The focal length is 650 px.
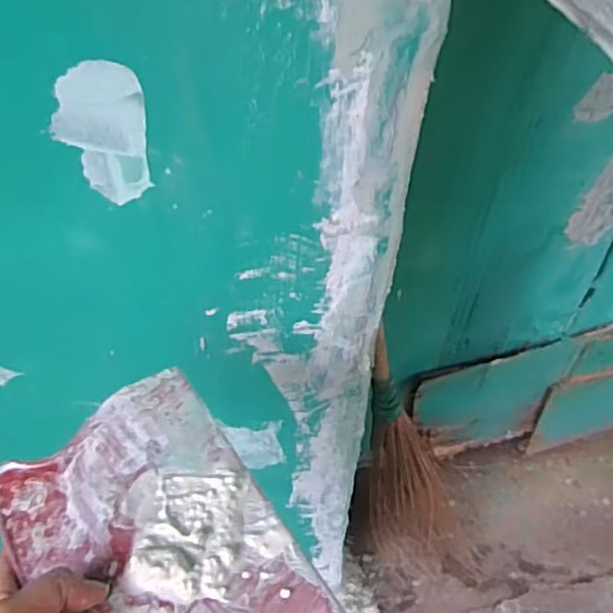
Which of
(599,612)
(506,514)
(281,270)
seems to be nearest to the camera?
(281,270)

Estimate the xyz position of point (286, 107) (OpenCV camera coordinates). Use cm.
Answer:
(-1.2, -12.2, 40.5)

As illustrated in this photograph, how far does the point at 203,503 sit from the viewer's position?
39.9 centimetres

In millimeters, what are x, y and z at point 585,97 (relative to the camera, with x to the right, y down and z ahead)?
(333, -249, 790)

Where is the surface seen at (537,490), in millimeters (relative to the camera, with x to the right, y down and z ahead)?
(555, 444, 1552)

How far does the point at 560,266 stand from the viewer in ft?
3.482

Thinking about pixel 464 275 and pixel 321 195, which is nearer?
pixel 321 195

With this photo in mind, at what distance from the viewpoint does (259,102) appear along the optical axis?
1.313 feet

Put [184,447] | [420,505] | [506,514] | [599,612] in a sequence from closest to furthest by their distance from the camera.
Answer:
1. [184,447]
2. [420,505]
3. [599,612]
4. [506,514]

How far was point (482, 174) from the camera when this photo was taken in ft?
2.796

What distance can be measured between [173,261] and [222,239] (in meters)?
0.046

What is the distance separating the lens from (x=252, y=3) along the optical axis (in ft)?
1.161

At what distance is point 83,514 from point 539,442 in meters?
1.378

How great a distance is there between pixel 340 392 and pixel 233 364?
0.420 ft

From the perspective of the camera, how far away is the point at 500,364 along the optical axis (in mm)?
1254

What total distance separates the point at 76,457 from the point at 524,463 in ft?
4.559

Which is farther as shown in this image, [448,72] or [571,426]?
[571,426]

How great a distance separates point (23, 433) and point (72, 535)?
0.307 meters

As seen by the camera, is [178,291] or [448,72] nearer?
[178,291]

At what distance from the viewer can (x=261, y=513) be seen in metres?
0.394

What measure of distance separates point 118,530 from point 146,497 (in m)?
0.025

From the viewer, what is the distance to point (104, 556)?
380 millimetres

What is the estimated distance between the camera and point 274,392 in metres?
0.672
